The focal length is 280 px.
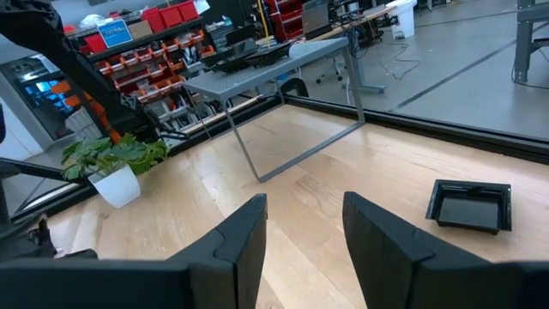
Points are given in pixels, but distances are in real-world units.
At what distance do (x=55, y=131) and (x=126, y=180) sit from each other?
14.421 feet

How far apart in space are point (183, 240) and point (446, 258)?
36.5cm

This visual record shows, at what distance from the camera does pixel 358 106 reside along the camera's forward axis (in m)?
0.497

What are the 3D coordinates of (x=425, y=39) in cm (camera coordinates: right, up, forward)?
(205.8, 160.0, 376.8)

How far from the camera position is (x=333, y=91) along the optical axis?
317.7cm

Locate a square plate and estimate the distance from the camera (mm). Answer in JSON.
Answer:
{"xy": [469, 207], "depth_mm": 264}

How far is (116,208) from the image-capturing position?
0.532 metres

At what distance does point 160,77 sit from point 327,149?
191.0cm

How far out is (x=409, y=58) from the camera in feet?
10.897

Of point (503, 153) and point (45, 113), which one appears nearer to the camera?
point (503, 153)

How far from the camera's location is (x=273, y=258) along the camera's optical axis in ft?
0.970

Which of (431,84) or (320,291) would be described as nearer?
(320,291)

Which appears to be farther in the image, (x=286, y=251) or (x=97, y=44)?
(x=97, y=44)

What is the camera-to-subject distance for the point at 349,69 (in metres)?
0.475

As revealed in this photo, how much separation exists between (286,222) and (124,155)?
34.7cm

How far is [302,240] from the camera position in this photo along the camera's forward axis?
12.03 inches

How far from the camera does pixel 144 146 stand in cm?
54.9

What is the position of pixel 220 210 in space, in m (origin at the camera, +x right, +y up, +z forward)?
(-0.082, -0.081, 0.409)
